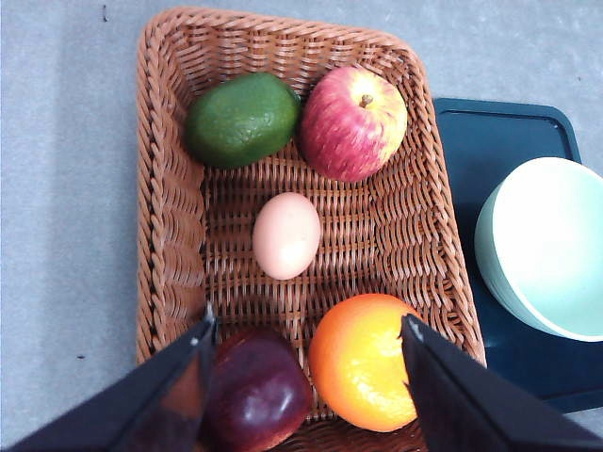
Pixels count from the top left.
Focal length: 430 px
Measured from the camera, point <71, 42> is 315 mm away.
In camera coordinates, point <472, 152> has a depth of 388 mm.
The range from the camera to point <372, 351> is 239 mm.
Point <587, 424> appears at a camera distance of 347 mm.
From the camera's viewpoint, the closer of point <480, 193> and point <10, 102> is point <10, 102>.
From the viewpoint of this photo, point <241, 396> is 214 mm away.
